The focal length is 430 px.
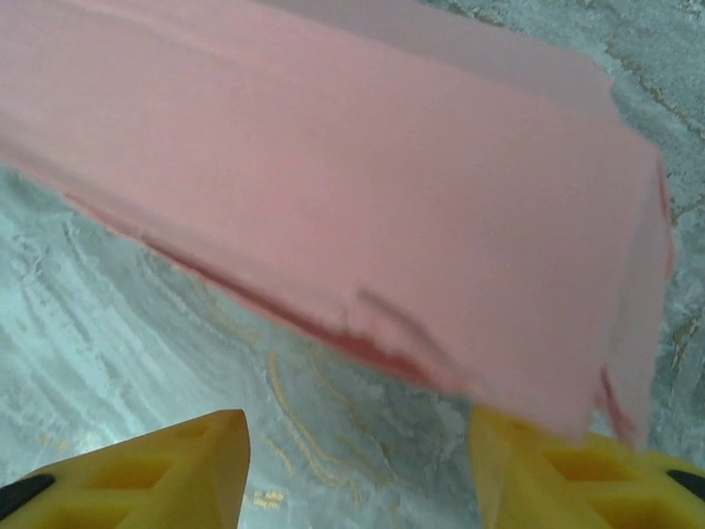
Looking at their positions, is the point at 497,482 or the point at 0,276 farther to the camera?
the point at 0,276

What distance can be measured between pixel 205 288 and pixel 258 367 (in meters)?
0.039

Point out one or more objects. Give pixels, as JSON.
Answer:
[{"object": "blurred box", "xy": [364, 189]}]

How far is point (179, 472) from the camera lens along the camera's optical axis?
0.066 metres

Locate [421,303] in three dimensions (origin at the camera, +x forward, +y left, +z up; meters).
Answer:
(0.132, -0.021, -0.012)

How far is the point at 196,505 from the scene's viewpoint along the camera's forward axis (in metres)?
0.067

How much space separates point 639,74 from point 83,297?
248 millimetres

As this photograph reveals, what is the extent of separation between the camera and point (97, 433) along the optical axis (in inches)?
6.37

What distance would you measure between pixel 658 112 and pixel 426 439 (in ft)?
0.516

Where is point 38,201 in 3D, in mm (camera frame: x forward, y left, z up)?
(190, 141, 28)

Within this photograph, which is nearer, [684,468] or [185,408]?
[684,468]

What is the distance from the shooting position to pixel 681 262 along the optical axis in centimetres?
15.6

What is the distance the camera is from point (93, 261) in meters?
0.180

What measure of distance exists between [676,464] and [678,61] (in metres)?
0.180

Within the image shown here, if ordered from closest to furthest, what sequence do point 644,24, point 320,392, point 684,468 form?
point 684,468, point 320,392, point 644,24

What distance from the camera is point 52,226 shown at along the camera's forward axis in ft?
0.610

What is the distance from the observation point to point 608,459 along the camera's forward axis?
69mm

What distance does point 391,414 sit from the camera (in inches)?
6.03
